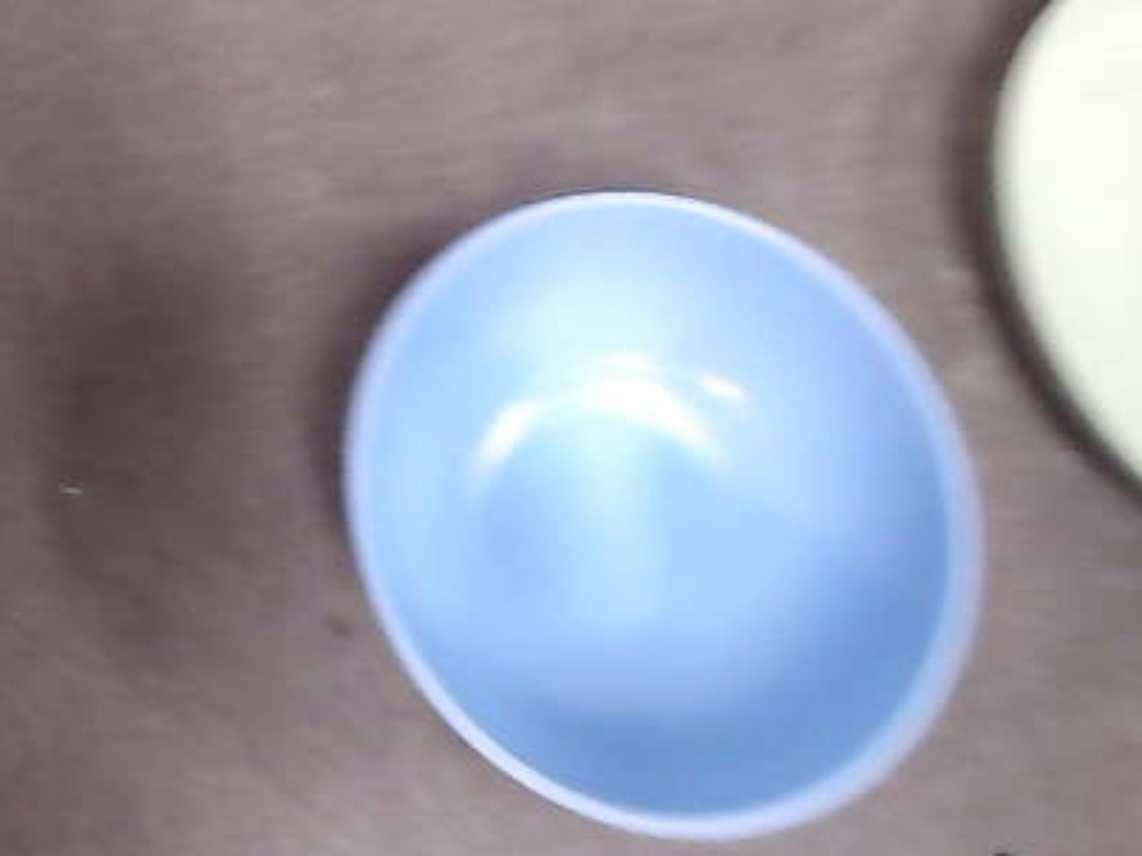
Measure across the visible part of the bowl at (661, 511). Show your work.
Physical span ≈ 13.6 cm
Opposite edges: (663, 196), (663, 837)
Span in pixels = 837 - 196 = 641 px
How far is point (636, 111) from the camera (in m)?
0.35
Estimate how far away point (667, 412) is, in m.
0.32
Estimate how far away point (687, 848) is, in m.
0.31
